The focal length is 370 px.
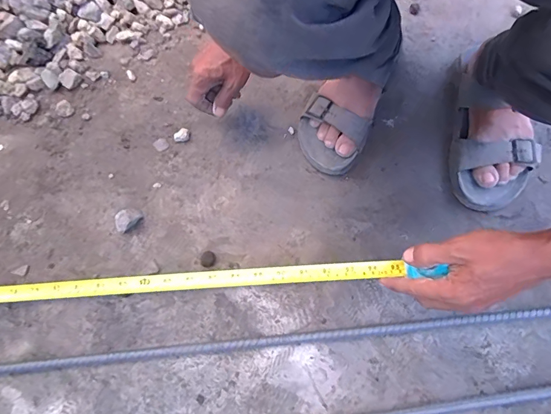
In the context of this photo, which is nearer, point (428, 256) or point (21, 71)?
point (428, 256)

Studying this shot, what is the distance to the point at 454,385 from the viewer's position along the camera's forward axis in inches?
17.47

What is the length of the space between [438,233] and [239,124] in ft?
1.171

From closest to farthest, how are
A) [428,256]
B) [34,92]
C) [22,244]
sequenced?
[428,256], [22,244], [34,92]

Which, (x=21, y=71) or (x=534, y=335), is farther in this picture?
(x=21, y=71)

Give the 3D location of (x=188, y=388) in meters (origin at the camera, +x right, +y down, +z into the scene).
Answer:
(-0.109, 0.231, 0.477)

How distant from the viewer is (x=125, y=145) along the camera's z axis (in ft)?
2.032

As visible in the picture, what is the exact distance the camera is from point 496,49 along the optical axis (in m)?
0.434

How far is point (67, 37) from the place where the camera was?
2.316 ft

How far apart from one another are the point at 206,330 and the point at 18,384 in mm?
245

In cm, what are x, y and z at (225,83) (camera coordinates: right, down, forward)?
(-6.8, -17.0, 51.2)

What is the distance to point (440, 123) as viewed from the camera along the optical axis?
1.883 ft

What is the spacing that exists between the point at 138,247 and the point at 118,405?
0.204 m

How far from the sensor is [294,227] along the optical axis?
0.542 meters

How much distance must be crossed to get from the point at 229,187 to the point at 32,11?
51.2 cm

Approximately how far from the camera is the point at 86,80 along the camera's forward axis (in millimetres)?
675

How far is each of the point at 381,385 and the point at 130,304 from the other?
35.3 cm

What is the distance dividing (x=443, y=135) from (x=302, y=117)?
0.749 feet

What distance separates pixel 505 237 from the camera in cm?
30.0

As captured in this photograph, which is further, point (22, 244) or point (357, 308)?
point (22, 244)

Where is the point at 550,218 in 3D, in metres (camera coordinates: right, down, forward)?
(0.396, 0.017, 0.493)

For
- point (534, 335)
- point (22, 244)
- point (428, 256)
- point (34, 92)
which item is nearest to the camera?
point (428, 256)

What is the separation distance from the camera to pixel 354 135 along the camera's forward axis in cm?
54.9
